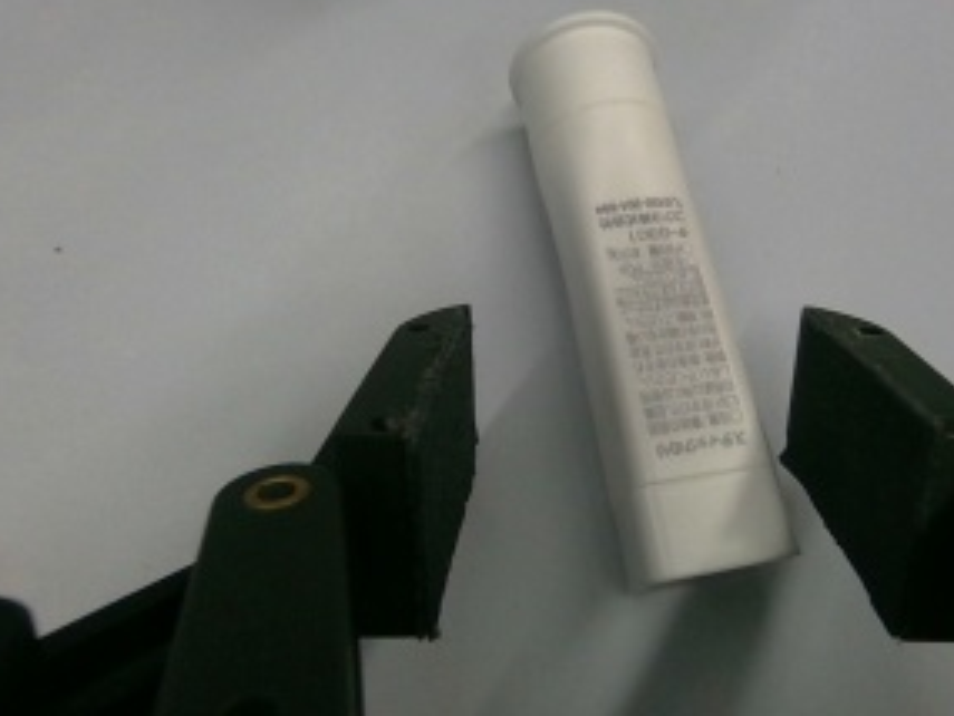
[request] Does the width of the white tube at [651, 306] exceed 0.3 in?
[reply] Yes
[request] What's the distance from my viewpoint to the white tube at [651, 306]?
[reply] About 10.0 cm
